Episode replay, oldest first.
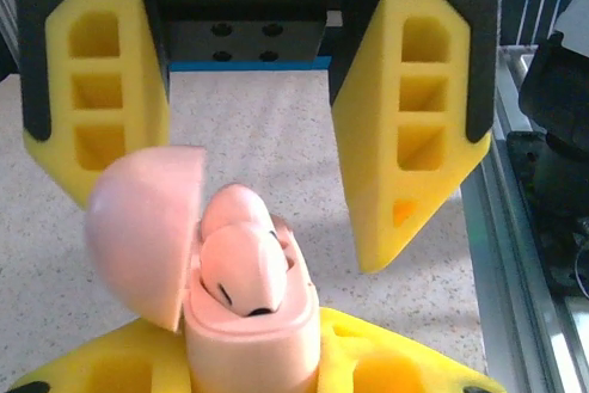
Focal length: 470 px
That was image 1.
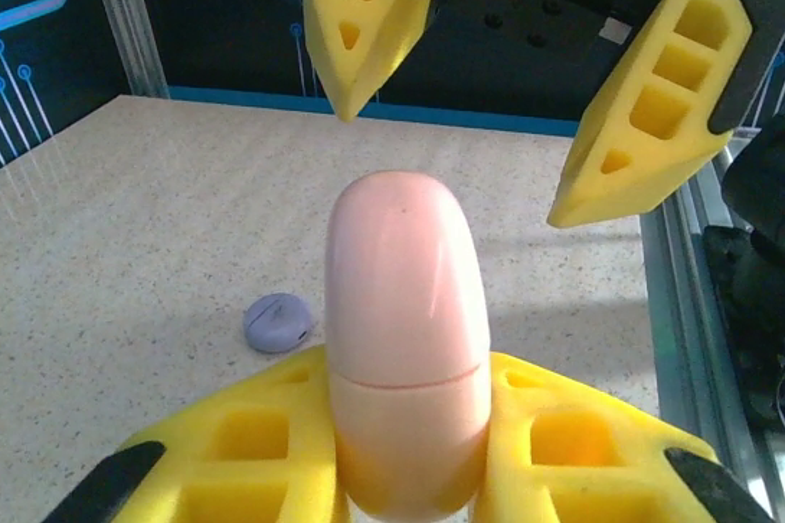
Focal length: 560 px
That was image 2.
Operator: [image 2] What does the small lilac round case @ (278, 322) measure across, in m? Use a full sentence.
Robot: The width of the small lilac round case @ (278, 322) is 0.051 meters.
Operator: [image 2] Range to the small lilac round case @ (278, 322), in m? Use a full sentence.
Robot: The camera sees the small lilac round case @ (278, 322) at a depth of 0.407 meters.
